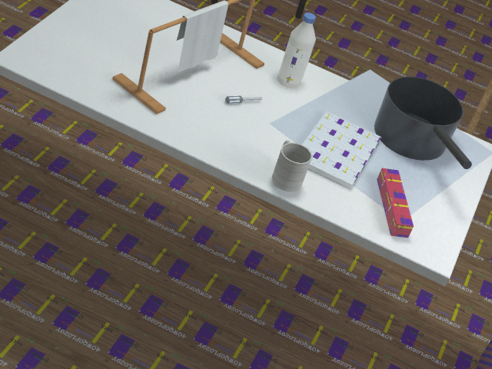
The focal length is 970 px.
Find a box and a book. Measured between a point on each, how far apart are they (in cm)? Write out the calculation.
Box: at (394, 203), depth ~ 221.8 cm
Book: at (340, 149), depth ~ 236.0 cm
Offset in the image plane ~ 17.0 cm
Depth offset = 236.0 - 221.8 = 14.2 cm
Straight-line distance = sqrt(offset in the image plane**2 + depth offset**2) = sqrt(17.0**2 + 14.2**2) = 22.2 cm
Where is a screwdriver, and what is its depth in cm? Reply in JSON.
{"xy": [239, 99], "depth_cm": 241.8}
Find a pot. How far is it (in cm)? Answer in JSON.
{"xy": [423, 108], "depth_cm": 255.1}
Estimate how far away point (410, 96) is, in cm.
253.6
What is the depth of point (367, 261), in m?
3.203
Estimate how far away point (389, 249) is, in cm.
215.8
